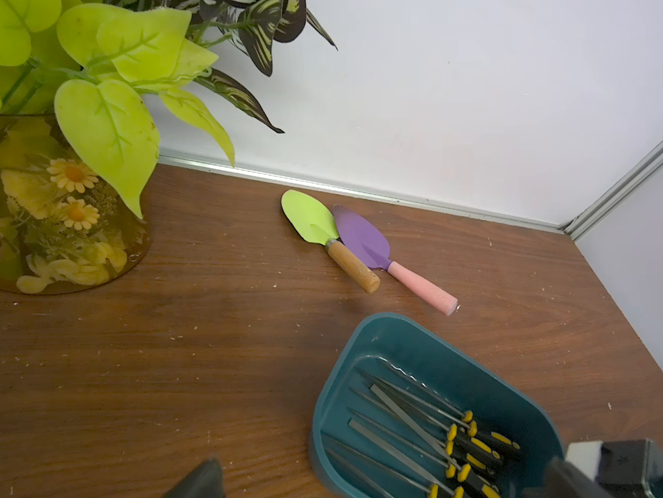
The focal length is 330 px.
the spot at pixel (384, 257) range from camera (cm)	46.2
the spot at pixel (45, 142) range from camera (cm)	23.3
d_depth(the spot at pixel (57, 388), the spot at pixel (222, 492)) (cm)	18.7
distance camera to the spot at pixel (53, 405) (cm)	27.1
